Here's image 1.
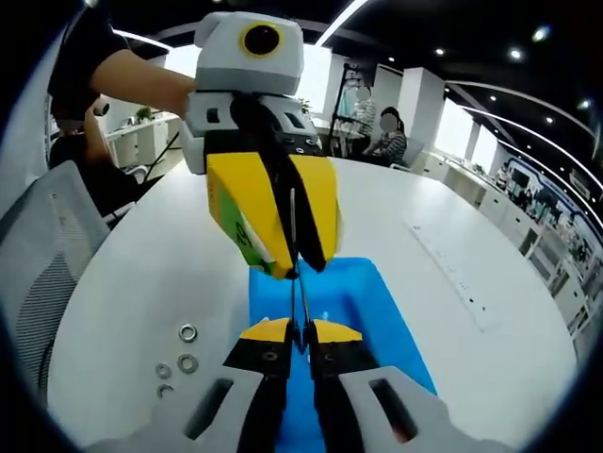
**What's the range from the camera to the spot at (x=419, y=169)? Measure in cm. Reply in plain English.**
It's about 305 centimeters away.

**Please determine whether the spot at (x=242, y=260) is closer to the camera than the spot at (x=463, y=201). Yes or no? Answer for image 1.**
Yes

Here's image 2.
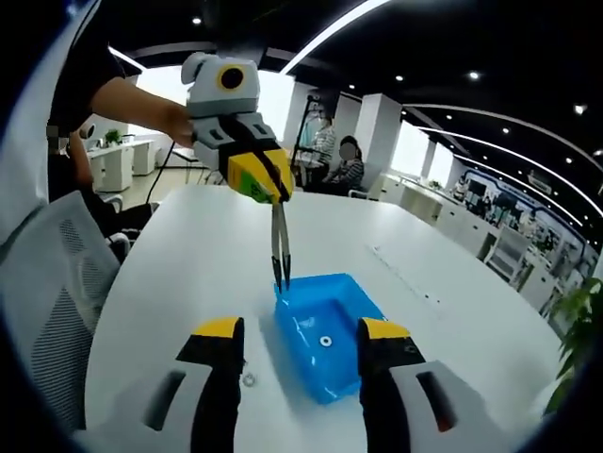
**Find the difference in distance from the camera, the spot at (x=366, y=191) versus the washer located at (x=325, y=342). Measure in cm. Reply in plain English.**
201 centimeters farther.

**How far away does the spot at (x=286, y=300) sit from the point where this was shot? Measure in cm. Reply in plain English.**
Maybe 26 centimeters.

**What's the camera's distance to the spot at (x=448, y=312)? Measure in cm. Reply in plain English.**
Estimated at 31 centimeters.

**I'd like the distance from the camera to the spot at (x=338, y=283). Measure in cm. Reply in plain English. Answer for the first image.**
Approximately 21 centimeters.

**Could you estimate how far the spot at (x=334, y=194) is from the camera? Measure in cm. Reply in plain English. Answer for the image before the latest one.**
8 centimeters, roughly.

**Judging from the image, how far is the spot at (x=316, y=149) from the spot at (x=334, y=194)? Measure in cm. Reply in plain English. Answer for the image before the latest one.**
Straight line: 3 centimeters.

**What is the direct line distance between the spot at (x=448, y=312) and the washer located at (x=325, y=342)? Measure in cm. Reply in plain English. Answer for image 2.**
It's about 29 centimeters.

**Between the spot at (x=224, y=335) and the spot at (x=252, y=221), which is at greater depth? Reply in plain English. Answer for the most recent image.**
Farther: the spot at (x=252, y=221)

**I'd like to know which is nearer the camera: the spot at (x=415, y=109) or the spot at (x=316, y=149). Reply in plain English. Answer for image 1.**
Looks like the spot at (x=316, y=149).

